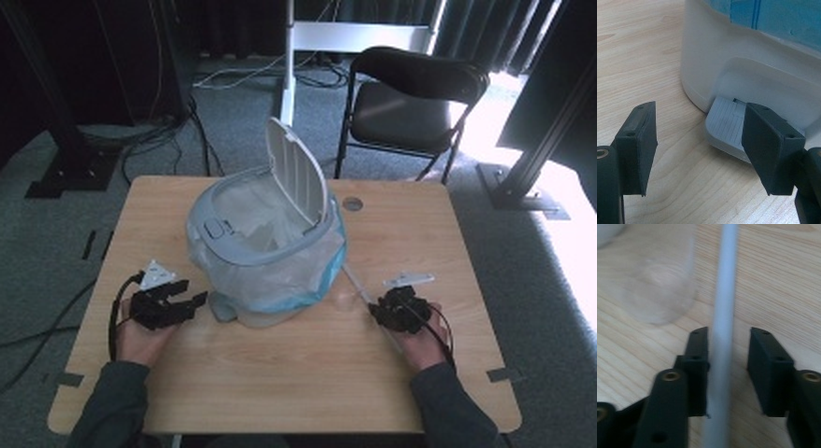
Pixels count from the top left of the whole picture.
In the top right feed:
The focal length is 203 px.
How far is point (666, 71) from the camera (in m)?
0.20
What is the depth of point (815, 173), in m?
0.06
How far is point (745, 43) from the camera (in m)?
0.10
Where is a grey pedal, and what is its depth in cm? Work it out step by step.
Location: (726, 126)
Edges: (724, 98), (727, 154)
Span in the image = sqrt((727 - 724)^2 + (154 - 98)^2) = 56 px
True span: about 4.2 cm
Depth = focal length * true span / span in the image = 203 * 4.2 / 56 = 15.2 cm
